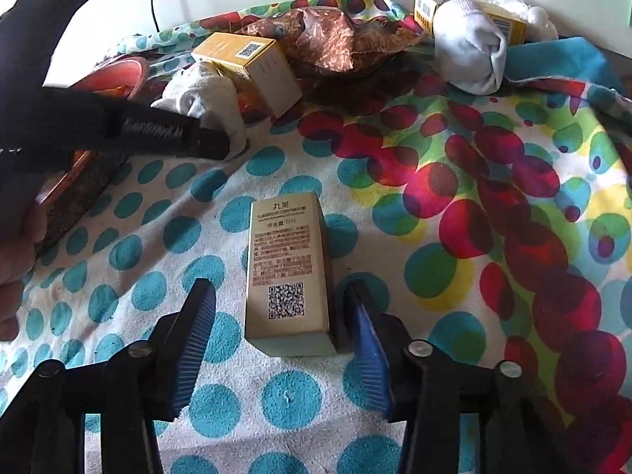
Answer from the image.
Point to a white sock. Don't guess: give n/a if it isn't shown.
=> [209, 98]
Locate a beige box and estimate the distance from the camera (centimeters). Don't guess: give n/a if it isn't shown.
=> [288, 277], 11 centimeters
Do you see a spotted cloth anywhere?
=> Yes.
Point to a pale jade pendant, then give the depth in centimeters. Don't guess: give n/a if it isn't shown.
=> n/a
